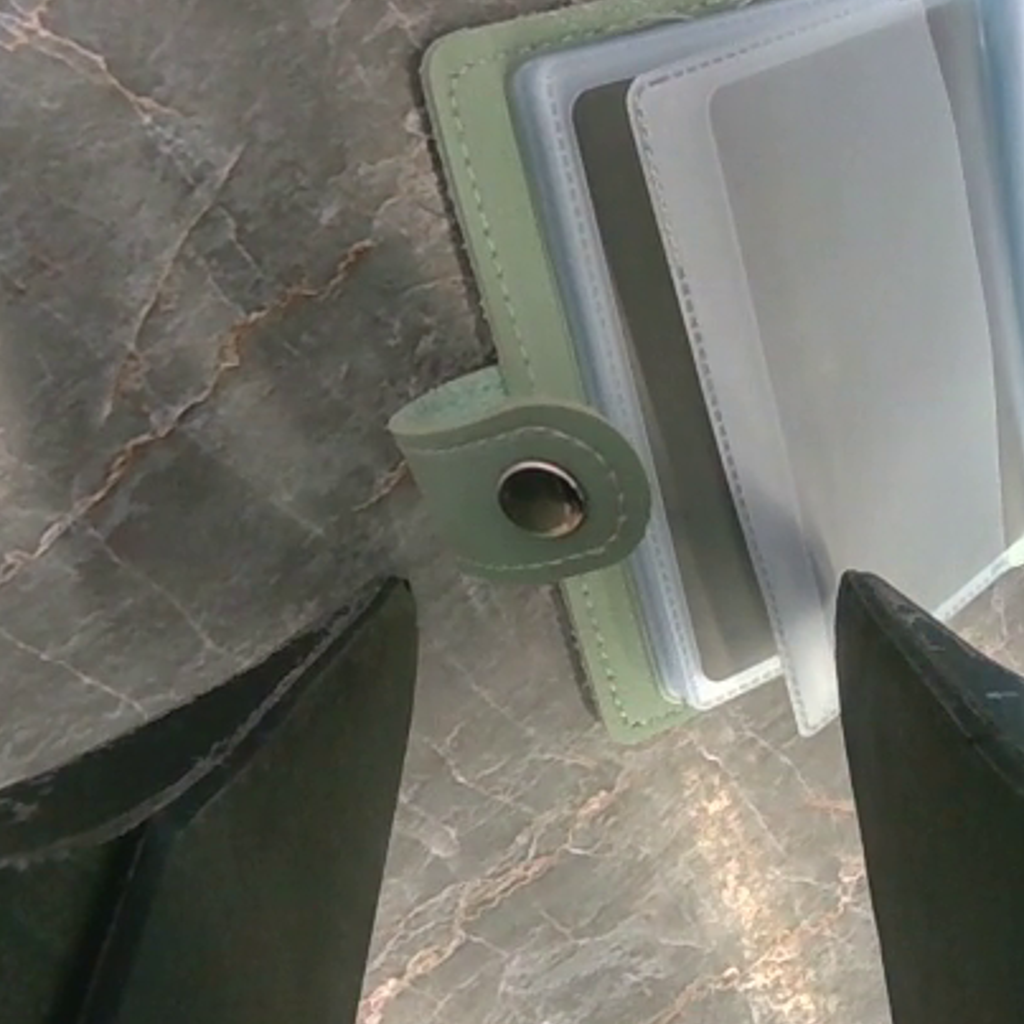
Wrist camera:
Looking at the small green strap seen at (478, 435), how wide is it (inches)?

1.0 in

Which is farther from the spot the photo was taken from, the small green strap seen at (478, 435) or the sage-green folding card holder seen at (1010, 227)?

the sage-green folding card holder

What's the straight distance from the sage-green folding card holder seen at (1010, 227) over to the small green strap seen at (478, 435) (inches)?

3.5 in

